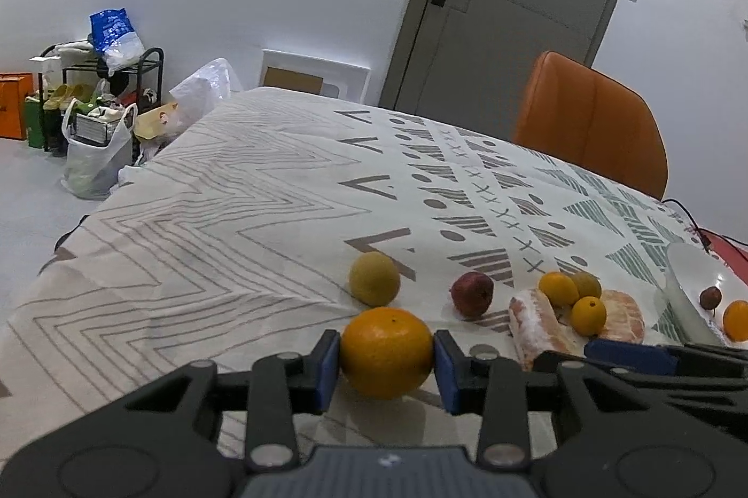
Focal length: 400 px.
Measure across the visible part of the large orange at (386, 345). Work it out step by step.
Physical size ≈ 3.5 cm
Edge pixels: (386, 306), (386, 400)
Size in pixels = 400 - 306 = 94 px
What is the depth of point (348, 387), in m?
0.161
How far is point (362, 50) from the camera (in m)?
1.506
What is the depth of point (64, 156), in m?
1.348
